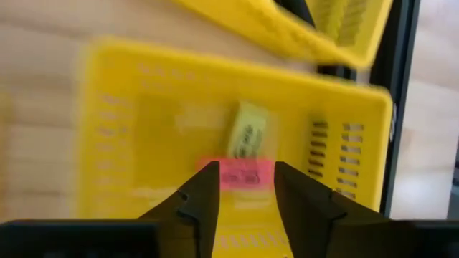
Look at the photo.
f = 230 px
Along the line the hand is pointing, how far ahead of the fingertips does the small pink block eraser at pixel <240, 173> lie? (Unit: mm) 31 millimeters.
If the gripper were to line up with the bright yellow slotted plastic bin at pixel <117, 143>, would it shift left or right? Left.
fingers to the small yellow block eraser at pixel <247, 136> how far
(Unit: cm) 4.6 centimeters.
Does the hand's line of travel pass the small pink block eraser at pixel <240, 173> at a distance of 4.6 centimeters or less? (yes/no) Yes.
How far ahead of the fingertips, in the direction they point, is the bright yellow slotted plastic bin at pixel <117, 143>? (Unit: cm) 1.2 centimeters.
